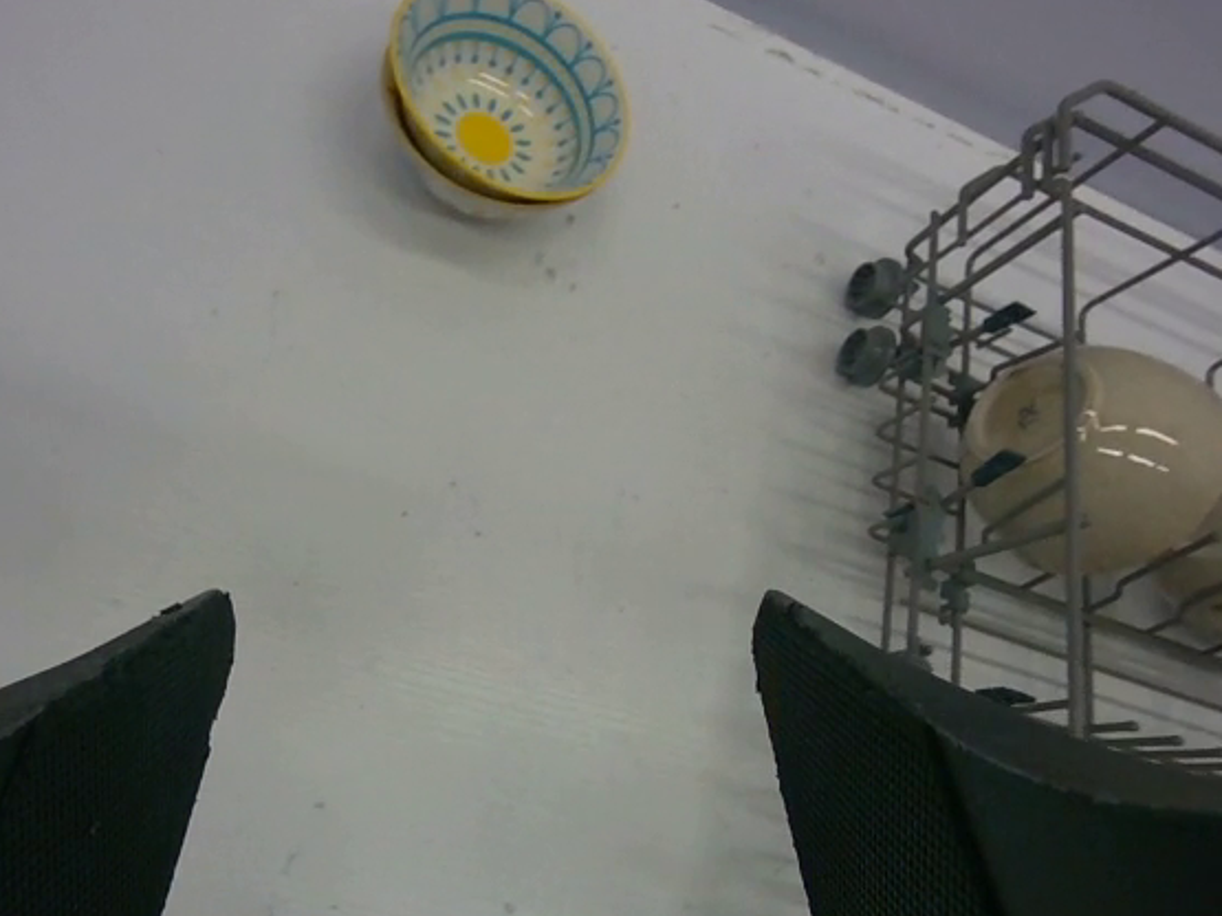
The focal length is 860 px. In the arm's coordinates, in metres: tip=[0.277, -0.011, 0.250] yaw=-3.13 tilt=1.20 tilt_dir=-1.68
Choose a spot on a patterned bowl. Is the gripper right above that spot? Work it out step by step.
Patterned bowl: pixel (441, 186)
Going straight down, the gripper lands at: (339, 748)
Offset right in the image ≈ 0.024 m
Offset up in the image ≈ 0.253 m
Image right, in the arm's axes = (cos(yaw), sin(yaw)) = (cos(-3.13), sin(-3.13)) = (-1.000, -0.012)
Image up, in the arm's axes = (-sin(yaw), cos(yaw)) = (0.012, -1.000)
Move = offset right · image right + offset up · image up = 0.024 · (-1.000, -0.012) + 0.253 · (0.012, -1.000) = (-0.021, -0.253) m
New position = tip + move = (0.277, -0.011) + (-0.021, -0.253) = (0.256, -0.264) m
Distance to move = √((-0.021)² + (-0.253)²) = 0.254 m
Lined up (within 0.02 m)? 0.254 ≥ 0.02, so no
